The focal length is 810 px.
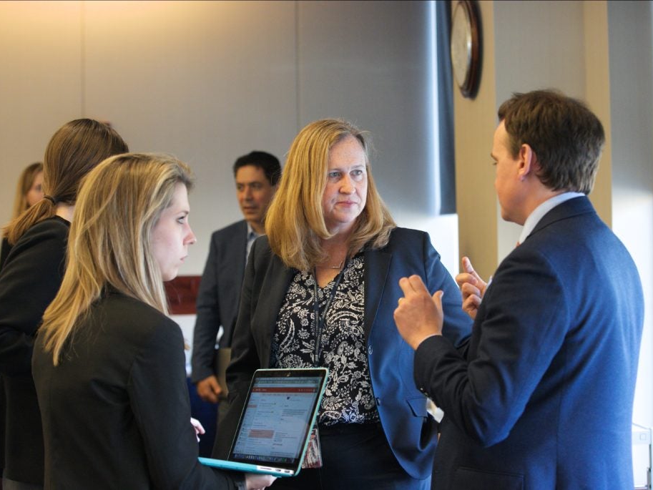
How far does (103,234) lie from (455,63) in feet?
10.2

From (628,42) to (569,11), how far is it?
1.26 ft

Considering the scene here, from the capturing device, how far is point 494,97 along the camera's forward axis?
356 centimetres

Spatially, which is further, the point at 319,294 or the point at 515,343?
the point at 319,294

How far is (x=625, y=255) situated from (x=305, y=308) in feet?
2.89

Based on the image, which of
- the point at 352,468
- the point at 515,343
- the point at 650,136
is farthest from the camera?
the point at 650,136

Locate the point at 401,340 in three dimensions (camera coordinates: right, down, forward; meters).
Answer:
(0.19, 0.25, 2.09)

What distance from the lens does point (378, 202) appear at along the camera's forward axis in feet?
7.45

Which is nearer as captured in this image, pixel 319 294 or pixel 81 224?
pixel 81 224

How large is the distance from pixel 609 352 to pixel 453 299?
753 mm

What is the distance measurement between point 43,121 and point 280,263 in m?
3.43

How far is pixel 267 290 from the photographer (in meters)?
2.22

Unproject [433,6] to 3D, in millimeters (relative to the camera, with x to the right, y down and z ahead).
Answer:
(695, -1553, 5259)

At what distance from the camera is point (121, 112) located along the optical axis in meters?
5.19

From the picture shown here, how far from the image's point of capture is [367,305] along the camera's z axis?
206cm

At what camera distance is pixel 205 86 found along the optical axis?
5.24 meters

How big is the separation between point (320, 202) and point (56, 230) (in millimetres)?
685

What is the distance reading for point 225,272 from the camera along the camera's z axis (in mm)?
3826

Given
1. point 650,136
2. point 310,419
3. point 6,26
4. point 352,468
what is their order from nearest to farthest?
point 310,419
point 352,468
point 650,136
point 6,26

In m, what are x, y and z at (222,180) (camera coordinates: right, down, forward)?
(-0.67, -0.42, 5.25)

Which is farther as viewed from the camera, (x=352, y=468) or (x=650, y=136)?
(x=650, y=136)

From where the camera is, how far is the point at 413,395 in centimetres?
207

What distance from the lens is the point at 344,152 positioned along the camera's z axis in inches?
87.9
